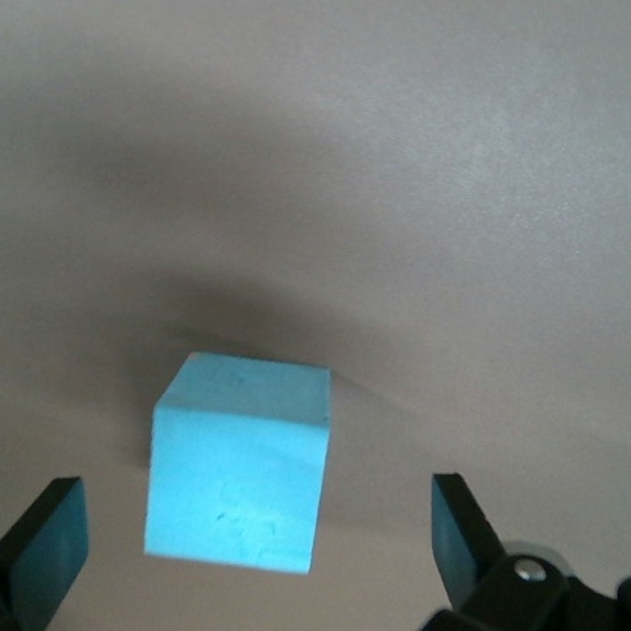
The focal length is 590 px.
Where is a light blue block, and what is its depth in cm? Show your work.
Location: (239, 424)
Edge pixels: (224, 562), (249, 358)
Apparent size = √((249 − 224)² + (562 − 358)²) = 206 px
Actual size ≈ 7.7 cm
Distance from the camera = focal length × actual size / apparent size = 590 × 7.7 / 206 = 22.1 cm
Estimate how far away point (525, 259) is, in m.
0.238
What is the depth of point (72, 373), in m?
0.260
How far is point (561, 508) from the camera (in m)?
0.261
